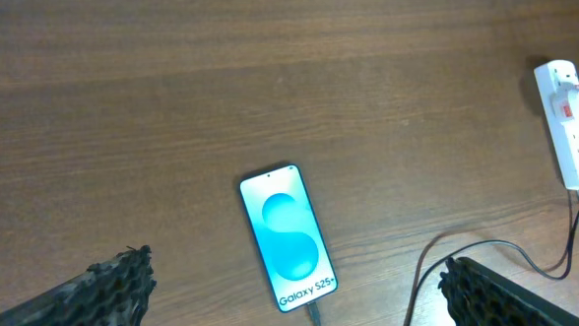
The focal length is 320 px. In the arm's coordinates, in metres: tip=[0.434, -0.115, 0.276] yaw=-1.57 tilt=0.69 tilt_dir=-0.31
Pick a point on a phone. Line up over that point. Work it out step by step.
Phone: pixel (285, 225)
Going straight down, the gripper lands at: (241, 235)
Gap right in the image ≈ 0.049 m
Gap up in the image ≈ 0.012 m
Image right, in the arm's axes = (cos(yaw), sin(yaw)) = (cos(-1.57), sin(-1.57)) = (0.001, -1.000)
Image up, in the arm's axes = (-sin(yaw), cos(yaw)) = (1.000, 0.001)
Move = gap right * image right + gap up * image up = 0.049 * (0.001, -1.000) + 0.012 * (1.000, 0.001) = (0.012, -0.049) m
Goal = tip + move = (0.434, -0.115) + (0.012, -0.049) = (0.446, -0.164) m
Length of the move = sqrt(0.012^2 + (-0.049)^2) = 0.050 m
Already lined up (within 0.02 m)? 0.050 >= 0.02, so no
